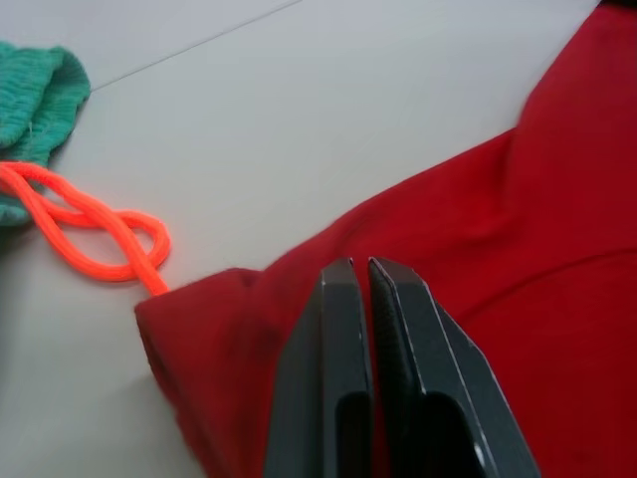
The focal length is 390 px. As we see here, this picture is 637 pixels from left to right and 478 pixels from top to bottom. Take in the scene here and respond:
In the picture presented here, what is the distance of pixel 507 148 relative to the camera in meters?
0.14

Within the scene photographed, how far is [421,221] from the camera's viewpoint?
0.12m

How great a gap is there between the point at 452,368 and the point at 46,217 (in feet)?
0.49

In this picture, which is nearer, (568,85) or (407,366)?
(407,366)

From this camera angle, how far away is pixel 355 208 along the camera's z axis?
12.5 cm

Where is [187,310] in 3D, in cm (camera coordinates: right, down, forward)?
(-3.1, 1.7, 9.5)

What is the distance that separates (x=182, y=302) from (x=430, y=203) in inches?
3.04

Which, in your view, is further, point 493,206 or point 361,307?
point 493,206

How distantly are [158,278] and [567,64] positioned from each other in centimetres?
19.9

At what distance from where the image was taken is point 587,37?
0.630 feet

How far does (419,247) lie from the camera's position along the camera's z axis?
0.11m

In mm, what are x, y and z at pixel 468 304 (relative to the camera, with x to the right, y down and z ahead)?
(39, 17, 101)

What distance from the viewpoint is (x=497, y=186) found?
12.6 cm

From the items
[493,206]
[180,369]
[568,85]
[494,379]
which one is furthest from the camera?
[568,85]

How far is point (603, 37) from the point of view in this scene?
0.19 metres

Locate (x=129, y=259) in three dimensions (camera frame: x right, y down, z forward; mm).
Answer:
(-63, 7, 130)

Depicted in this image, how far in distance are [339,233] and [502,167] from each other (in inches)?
2.47

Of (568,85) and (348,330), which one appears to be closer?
(348,330)

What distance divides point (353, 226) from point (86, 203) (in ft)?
0.33

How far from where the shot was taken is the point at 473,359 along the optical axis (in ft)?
0.21

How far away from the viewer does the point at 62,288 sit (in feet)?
0.43

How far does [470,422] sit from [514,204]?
0.272ft

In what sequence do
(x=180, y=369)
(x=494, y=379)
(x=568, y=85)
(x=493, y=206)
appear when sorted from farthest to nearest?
(x=568, y=85) → (x=493, y=206) → (x=180, y=369) → (x=494, y=379)
